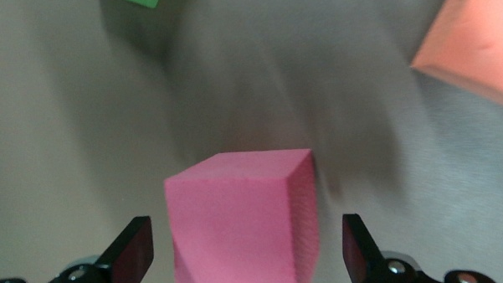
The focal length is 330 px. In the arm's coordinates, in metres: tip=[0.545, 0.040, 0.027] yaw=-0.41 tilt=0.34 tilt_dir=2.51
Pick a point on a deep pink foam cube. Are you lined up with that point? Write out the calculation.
Deep pink foam cube: pixel (243, 222)
Going straight down, the gripper lands at: (248, 219)
Gap right in the picture ~ 0.011 m
Gap up in the picture ~ 0.014 m
Picture right, in the arm's axes = (cos(yaw), sin(yaw)) = (cos(-0.41), sin(-0.41)) = (0.917, -0.399)
Picture up, in the arm's axes = (-sin(yaw), cos(yaw)) = (0.399, 0.917)
Move = gap right * picture right + gap up * picture up = 0.011 * (0.917, -0.399) + 0.014 * (0.399, 0.917) = (0.016, 0.008) m
Goal = tip + move = (0.545, 0.040) + (0.016, 0.008) = (0.561, 0.048) m
Distance to move = sqrt(0.016**2 + 0.008**2) = 0.018 m
Lined up (within 0.02 m)? 0.018 < 0.02, so yes
